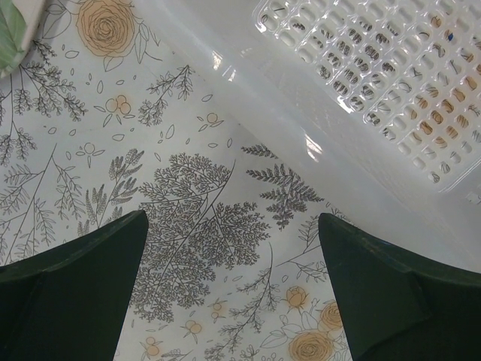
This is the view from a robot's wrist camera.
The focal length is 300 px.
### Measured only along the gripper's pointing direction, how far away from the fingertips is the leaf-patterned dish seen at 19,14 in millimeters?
Approx. 124 mm

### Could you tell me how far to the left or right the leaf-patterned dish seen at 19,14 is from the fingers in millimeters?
Left 140 mm

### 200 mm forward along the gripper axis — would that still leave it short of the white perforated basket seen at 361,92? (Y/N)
N

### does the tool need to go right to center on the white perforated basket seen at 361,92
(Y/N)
Y

